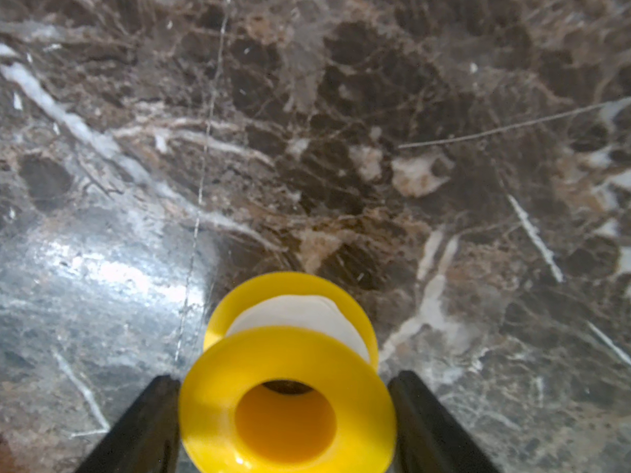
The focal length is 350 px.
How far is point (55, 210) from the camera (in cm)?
10.8
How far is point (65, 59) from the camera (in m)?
0.097
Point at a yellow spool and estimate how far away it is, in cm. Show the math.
Pixel: (304, 447)
Opposite edges: (181, 388), (385, 388)
Span in pixels = 385 − 181 = 204 px
Real span ≈ 5.1 cm
Distance from the camera = focal length × real span ÷ span in pixels = 350 × 5.1 ÷ 204 = 8.7 cm
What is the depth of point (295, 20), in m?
0.091
